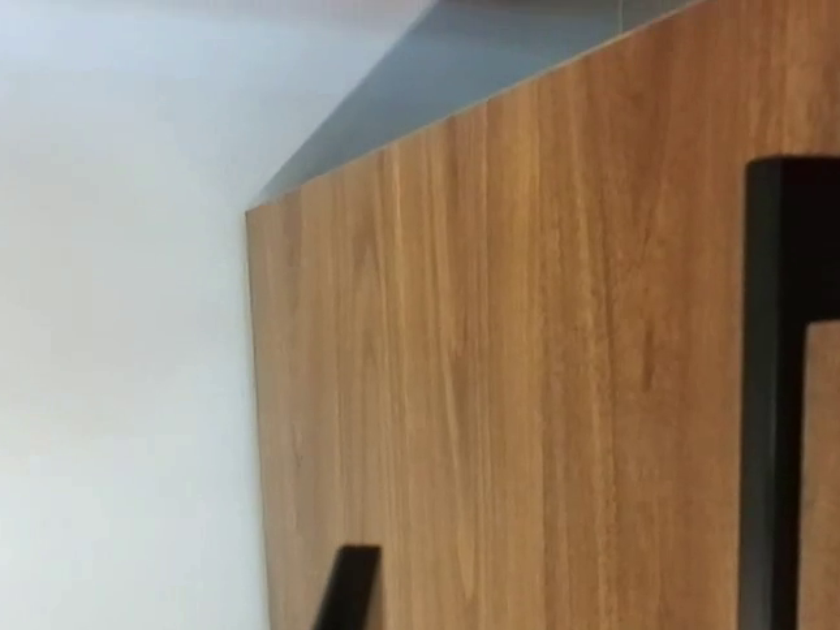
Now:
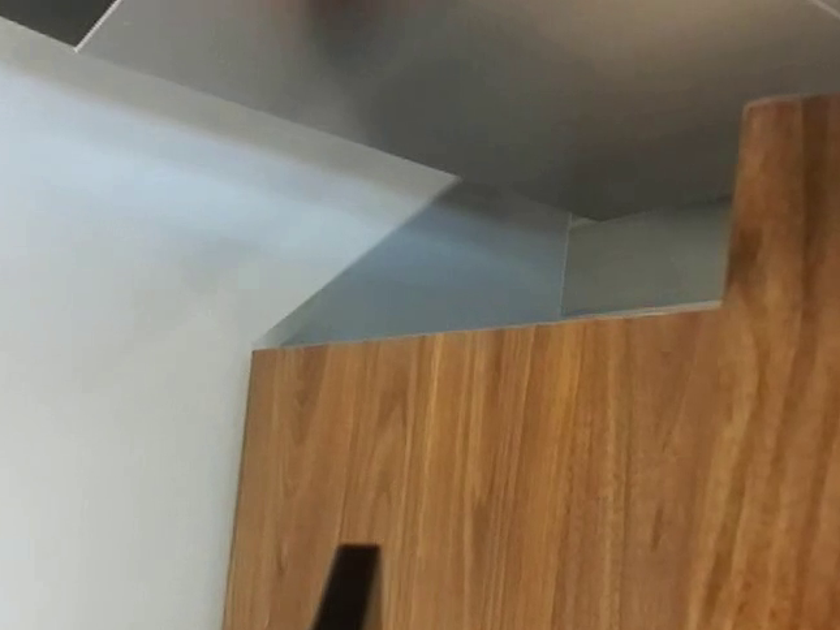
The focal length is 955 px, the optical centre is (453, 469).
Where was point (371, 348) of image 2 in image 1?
[338, 179]
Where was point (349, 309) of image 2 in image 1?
[358, 145]
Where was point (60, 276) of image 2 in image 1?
[7, 156]
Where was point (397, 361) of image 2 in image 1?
[362, 189]
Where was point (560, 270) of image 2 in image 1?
hidden
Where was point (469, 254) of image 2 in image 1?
[499, 56]
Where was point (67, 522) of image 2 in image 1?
[70, 433]
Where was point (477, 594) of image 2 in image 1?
[466, 471]
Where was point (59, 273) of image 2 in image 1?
[5, 153]
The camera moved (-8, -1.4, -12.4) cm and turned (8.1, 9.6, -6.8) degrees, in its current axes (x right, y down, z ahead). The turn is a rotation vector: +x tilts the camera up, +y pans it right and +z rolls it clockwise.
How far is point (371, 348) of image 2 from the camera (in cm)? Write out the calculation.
Same point in image 1: (338, 179)
Lens distortion: small
Without the rotation = (338, 179) rotated by (-8.1, -9.6, 6.8) degrees = (205, 294)
Parallax in x = 205 - 371 = -166 px
Pixels from centre = 205 - 453 = -248 px
Depth = (focal length * move right - pixels from centre * move ahead) / parallax = (955 * (-8) - (-248) * (-12.4)) / (-166) = (-7640 - 3075.2) / (-166) = -10715.2 / (-166) = 64.5 cm
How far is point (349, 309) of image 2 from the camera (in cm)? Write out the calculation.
Same point in image 1: (358, 145)
Lens distortion: small
Without the rotation = (358, 145) rotated by (-8.1, -9.6, 6.8) degrees = (230, 265)
Parallax in x = 230 - 349 = -119 px
Pixels from centre = 230 - 453 = -223 px
Depth = (focal length * move right - pixels from centre * move ahead) / parallax = (955 * (-8) - (-223) * (-12.4)) / (-119) = (-7640 - 2765.2) / (-119) = -10405.2 / (-119) = 87.4 cm
